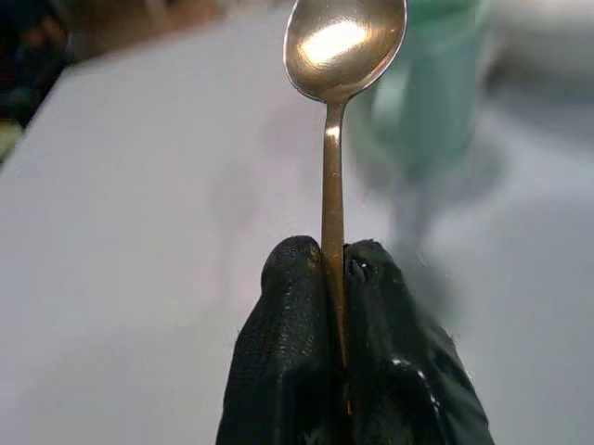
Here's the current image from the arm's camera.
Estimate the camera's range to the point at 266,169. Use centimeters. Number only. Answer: 29.0
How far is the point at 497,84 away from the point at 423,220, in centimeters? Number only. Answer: 13.5
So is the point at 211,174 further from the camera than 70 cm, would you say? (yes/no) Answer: no
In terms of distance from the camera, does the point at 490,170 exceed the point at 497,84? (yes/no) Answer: no
